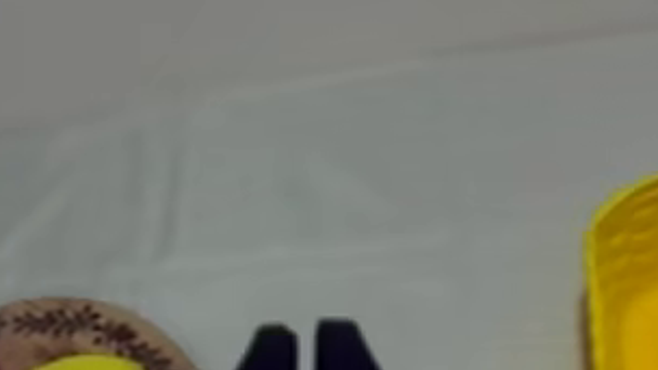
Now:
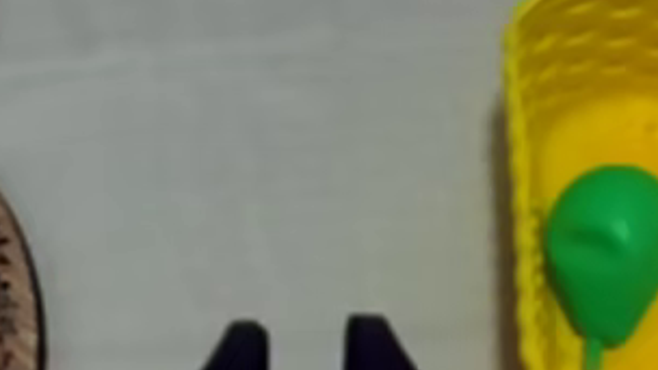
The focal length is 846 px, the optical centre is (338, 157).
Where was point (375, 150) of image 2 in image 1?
[490, 325]
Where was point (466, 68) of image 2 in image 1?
[560, 258]
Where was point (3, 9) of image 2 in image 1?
[182, 210]
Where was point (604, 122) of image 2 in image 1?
out of view
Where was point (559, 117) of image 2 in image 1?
[633, 294]
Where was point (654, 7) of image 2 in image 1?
out of view
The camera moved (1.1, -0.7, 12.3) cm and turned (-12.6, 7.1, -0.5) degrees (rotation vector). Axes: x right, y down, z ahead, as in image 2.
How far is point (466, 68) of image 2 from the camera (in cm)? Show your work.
Same point in image 1: (560, 258)
Lens distortion: too large to triangulate
Depth: about 44.4 cm
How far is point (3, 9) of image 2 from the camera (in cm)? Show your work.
Same point in image 1: (182, 210)
Lens distortion: too large to triangulate
Depth: about 49.3 cm
